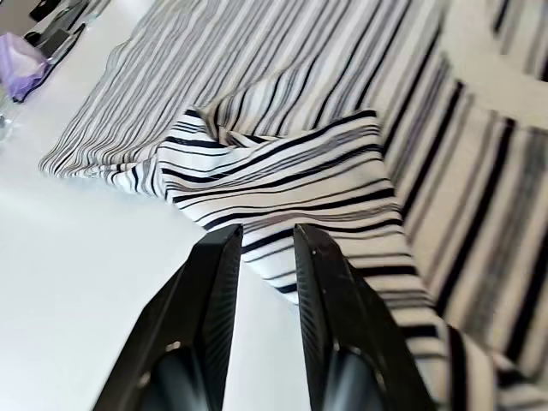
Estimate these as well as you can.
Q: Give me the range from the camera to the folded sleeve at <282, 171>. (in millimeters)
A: Roughly 147 mm from the viewpoint.
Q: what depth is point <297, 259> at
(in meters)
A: 0.092 m, roughly.
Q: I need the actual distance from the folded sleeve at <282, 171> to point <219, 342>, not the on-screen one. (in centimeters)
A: 10.2 cm
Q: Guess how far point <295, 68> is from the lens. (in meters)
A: About 0.182 m from the camera.
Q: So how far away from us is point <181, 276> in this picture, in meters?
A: About 0.065 m from the camera.
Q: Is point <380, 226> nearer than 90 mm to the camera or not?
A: no
